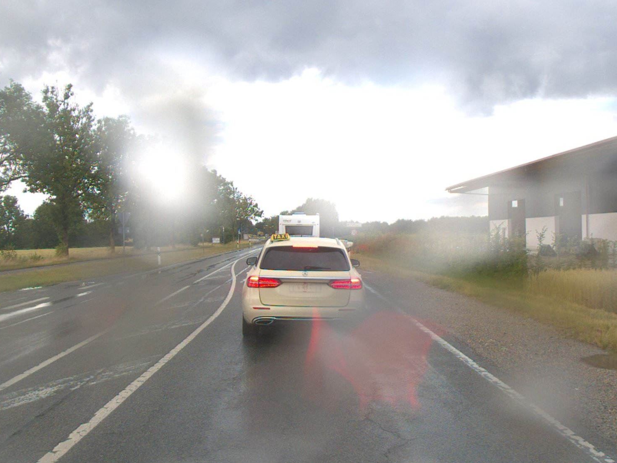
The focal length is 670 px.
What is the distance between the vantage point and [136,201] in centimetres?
6230

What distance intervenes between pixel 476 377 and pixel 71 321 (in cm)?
767

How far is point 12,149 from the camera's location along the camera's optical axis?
39225 mm

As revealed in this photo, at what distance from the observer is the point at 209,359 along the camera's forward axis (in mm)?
8354

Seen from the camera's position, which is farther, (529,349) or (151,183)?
(151,183)

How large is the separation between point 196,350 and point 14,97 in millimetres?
32459

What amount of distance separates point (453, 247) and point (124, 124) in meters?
29.9

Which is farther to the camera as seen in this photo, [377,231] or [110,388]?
[377,231]

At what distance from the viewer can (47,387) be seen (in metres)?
6.83

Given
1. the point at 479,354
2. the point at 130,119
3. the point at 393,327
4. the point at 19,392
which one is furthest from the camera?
the point at 130,119

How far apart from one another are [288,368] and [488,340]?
3517mm

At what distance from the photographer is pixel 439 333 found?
424 inches

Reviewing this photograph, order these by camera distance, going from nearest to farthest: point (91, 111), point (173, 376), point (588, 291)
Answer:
point (173, 376) → point (588, 291) → point (91, 111)

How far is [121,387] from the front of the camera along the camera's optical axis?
679cm

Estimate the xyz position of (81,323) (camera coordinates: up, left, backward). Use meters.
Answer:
(-1.57, 4.10, -12.17)

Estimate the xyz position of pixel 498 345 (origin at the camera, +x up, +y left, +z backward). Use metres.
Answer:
(-1.62, -2.83, -10.05)

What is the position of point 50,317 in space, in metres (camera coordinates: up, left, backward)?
(-1.54, 4.87, -12.72)

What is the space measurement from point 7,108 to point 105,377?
36057mm

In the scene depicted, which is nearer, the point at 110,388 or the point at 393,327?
the point at 110,388

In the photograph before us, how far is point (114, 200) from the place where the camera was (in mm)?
63050

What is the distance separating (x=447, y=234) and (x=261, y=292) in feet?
95.5

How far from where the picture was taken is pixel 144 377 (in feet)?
23.8

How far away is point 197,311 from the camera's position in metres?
13.5
